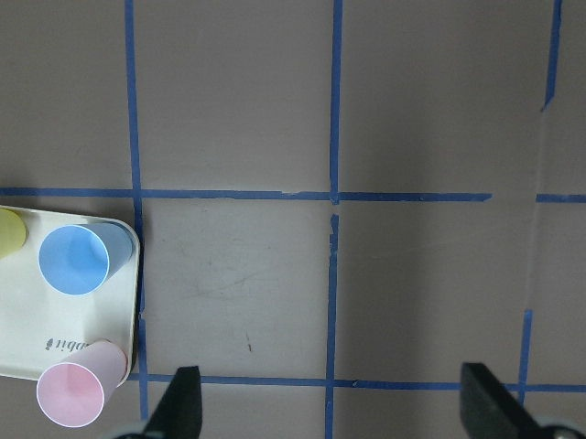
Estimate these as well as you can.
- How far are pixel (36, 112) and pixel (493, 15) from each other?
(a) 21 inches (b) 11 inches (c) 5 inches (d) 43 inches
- a
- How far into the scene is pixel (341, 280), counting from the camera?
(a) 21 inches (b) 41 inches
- a
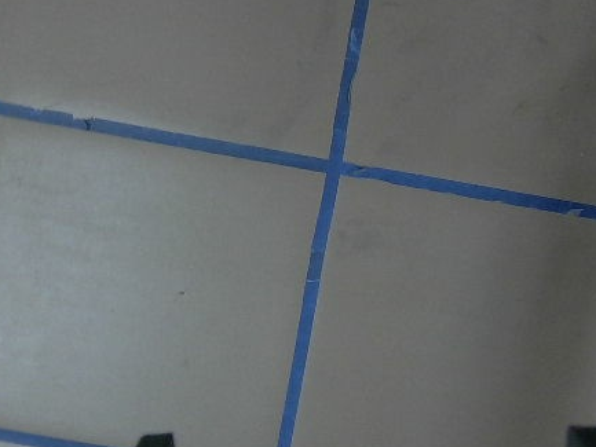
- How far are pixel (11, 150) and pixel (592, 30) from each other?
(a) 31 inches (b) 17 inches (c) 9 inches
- b
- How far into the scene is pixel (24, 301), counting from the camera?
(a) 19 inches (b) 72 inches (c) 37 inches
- a
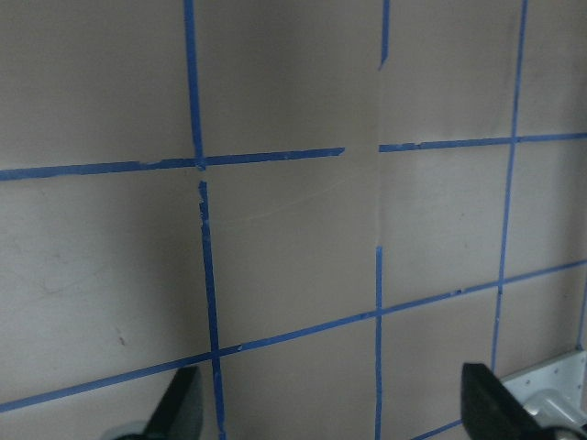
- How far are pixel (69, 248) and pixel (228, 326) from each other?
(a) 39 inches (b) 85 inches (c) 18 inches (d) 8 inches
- d
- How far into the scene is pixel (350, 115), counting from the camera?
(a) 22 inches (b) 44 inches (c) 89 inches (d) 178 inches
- a
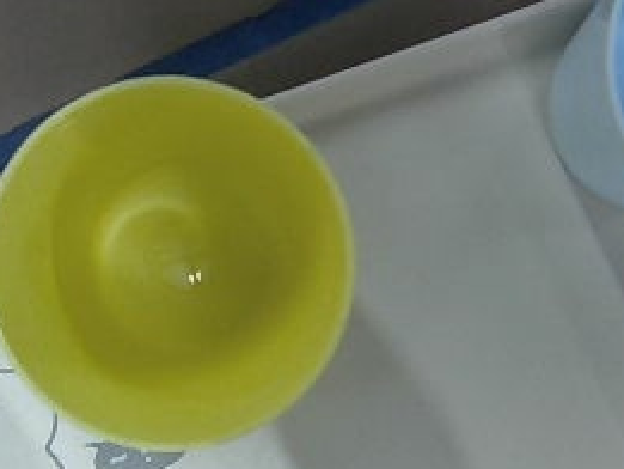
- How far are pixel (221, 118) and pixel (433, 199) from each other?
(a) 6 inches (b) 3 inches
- b
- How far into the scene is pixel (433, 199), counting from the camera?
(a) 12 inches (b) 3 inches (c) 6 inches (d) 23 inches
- a
